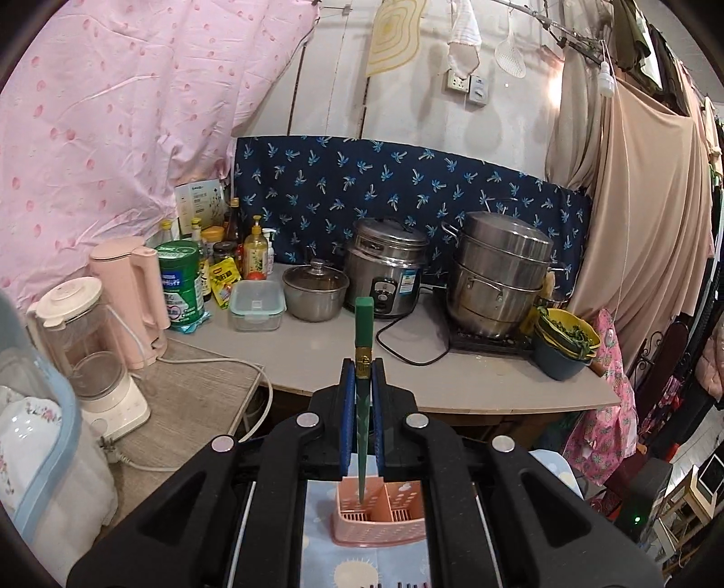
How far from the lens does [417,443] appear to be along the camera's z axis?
70 millimetres

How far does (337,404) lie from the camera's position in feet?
0.282

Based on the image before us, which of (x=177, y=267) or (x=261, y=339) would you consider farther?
(x=261, y=339)

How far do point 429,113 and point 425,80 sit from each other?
14.7 centimetres

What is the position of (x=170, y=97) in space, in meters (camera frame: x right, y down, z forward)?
(-0.522, -0.533, 0.472)

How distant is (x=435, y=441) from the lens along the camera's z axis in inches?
2.56

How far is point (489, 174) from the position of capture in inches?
33.99

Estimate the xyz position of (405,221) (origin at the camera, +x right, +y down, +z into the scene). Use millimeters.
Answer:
(150, -258, 969)

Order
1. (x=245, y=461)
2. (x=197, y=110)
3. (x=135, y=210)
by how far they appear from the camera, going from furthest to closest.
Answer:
(x=197, y=110) → (x=135, y=210) → (x=245, y=461)

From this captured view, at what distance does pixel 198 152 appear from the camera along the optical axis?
0.685 metres

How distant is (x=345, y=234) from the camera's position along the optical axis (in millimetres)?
1017

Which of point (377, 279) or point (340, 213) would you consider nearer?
point (377, 279)

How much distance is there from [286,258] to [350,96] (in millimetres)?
705

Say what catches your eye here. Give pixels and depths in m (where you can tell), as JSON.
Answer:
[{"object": "blender", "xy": [90, 352]}, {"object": "cable", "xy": [203, 360]}, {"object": "green chopstick", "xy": [364, 331], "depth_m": 0.109}, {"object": "pink divided caddy", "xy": [380, 519]}, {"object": "pink kettle", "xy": [132, 290], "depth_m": 0.372}]

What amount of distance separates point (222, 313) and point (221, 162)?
0.567 m

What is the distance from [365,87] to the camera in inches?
33.72

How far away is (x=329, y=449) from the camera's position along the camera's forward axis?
6.8 centimetres

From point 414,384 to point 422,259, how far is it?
368 mm
